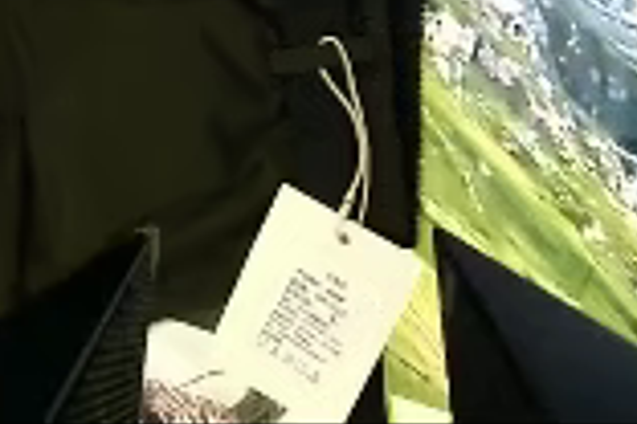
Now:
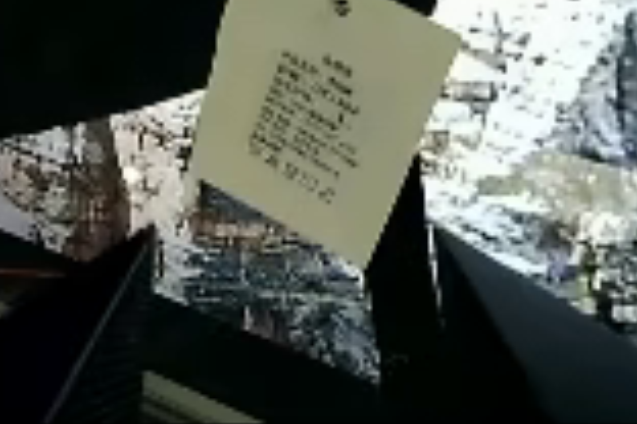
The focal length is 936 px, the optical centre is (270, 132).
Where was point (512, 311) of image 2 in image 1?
on the gripper
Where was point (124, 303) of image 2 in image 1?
on the gripper
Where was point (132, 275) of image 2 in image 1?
on the gripper
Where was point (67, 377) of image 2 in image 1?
on the gripper
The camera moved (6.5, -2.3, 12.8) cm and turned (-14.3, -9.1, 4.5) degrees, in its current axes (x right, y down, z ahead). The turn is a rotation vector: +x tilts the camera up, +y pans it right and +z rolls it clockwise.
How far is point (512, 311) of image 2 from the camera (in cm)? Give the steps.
Same point in image 1: it moves with the camera, so can't triangulate
Estimated depth ≈ 12.6 cm
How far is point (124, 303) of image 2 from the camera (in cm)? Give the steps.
Same point in image 1: it moves with the camera, so can't triangulate
Estimated depth ≈ 13.9 cm
